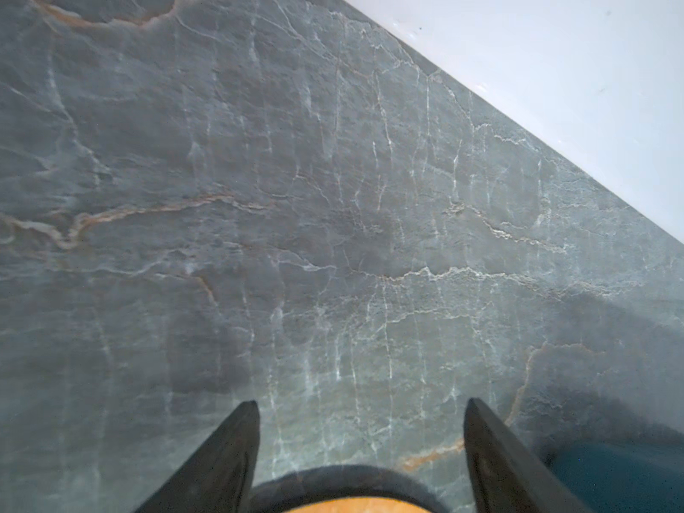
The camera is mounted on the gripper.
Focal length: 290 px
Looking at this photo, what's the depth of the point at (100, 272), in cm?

It's 9.4 cm away.

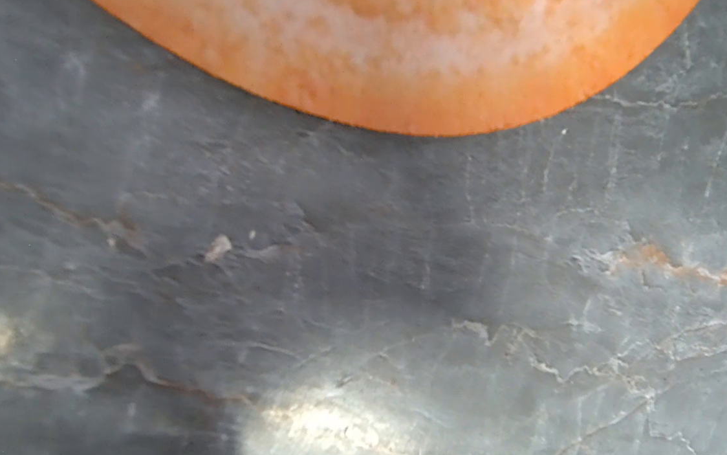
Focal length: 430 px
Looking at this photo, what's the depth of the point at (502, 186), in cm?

It's 11.5 cm away.

